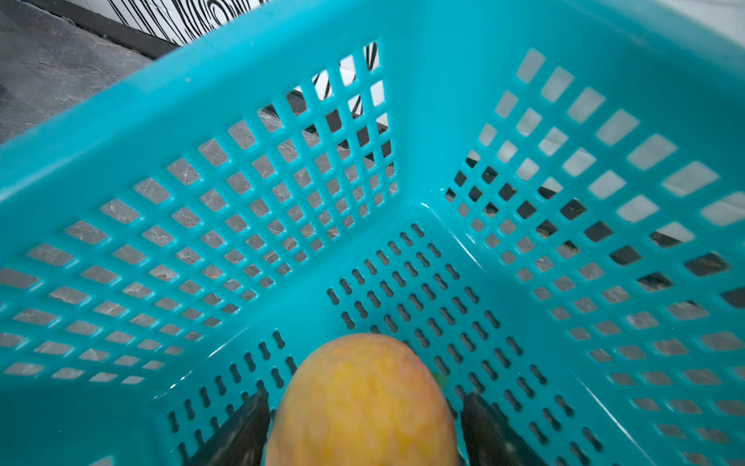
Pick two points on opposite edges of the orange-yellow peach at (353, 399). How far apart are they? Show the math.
Actual size ~ 5.4 cm
Edges: (282, 399), (445, 399)
Apparent size = 445 - 282 = 163 px
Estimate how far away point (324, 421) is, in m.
0.07
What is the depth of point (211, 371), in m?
0.14
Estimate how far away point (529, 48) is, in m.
0.09
